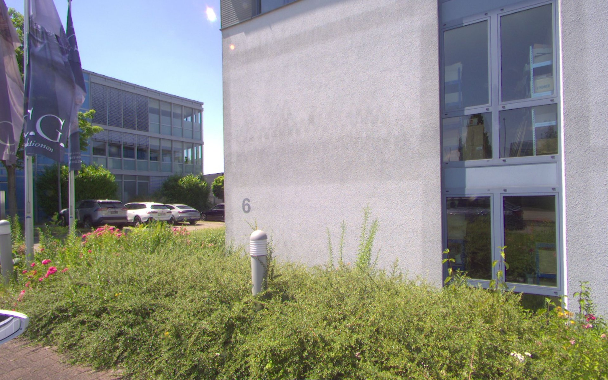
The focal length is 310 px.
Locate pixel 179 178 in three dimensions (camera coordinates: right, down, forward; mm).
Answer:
(-11418, -1552, 28489)

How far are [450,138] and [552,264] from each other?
2899 mm

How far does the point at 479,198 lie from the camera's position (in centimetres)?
595

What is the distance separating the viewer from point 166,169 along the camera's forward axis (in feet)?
102

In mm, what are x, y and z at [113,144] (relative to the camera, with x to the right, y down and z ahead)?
(-19297, -4944, 31430)

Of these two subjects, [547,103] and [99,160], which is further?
[99,160]

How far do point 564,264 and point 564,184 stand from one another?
130 cm

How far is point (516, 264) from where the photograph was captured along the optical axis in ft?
31.6

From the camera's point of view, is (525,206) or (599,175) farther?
(525,206)

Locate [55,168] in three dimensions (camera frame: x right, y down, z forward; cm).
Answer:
(-1664, -177, 2080)

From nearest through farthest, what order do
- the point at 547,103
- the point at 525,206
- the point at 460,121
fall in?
the point at 547,103 → the point at 460,121 → the point at 525,206

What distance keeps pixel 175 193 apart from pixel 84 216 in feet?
35.8

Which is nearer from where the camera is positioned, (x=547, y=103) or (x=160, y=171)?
(x=547, y=103)

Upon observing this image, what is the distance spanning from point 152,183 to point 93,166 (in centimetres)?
727

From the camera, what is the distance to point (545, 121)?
18.4 ft

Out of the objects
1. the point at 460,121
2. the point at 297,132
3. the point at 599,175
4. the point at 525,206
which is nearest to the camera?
the point at 599,175

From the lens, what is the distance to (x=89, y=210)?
16.8 meters

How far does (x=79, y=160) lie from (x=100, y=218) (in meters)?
10.3

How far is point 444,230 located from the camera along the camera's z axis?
244 inches

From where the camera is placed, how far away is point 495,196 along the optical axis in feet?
19.0

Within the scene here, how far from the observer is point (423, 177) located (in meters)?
6.28

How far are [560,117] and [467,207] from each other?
8.31 feet

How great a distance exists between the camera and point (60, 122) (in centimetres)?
586
